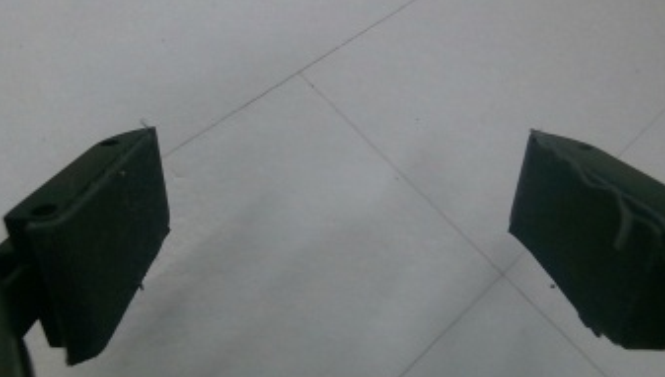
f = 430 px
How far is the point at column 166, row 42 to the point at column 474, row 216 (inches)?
~4.8in.
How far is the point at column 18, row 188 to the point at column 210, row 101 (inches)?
~2.5in.
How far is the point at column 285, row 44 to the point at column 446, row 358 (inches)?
~4.6in.
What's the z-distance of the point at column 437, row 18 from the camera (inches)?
~6.7in.
